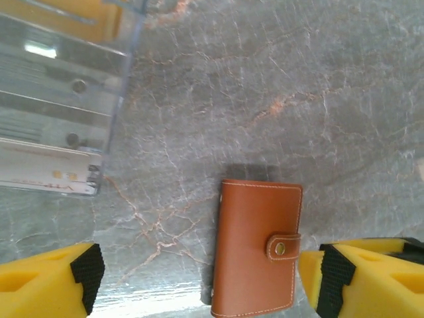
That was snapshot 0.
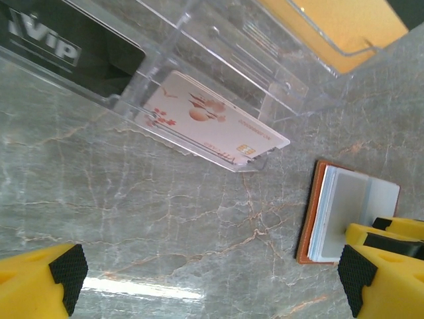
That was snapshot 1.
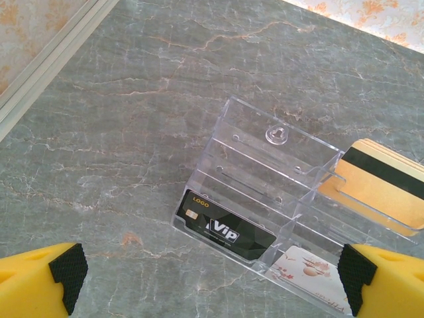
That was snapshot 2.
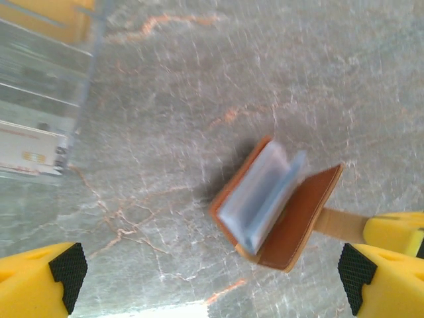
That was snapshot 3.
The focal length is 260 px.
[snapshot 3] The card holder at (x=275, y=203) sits 0.25m from the camera.
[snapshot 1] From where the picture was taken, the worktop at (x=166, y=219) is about 0.19m away.
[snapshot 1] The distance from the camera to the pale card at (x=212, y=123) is 0.17m.
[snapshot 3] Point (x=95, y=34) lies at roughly 0.15m from the camera.
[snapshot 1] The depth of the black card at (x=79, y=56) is 0.13m.
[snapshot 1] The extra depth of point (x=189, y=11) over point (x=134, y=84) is 0.04m.
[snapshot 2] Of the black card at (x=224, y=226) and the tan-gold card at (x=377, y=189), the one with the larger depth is the black card.
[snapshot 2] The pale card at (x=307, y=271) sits 0.23m from the camera.
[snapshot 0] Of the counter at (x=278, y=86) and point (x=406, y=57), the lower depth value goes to the counter at (x=278, y=86).
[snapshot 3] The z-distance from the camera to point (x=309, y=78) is 0.34m.
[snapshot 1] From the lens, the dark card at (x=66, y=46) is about 0.12m away.
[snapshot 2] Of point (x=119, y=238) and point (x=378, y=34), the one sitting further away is point (x=378, y=34).
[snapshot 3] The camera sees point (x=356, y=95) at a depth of 0.38m.
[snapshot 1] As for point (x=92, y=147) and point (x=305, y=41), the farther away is point (x=92, y=147).
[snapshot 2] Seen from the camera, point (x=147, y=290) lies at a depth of 0.24m.
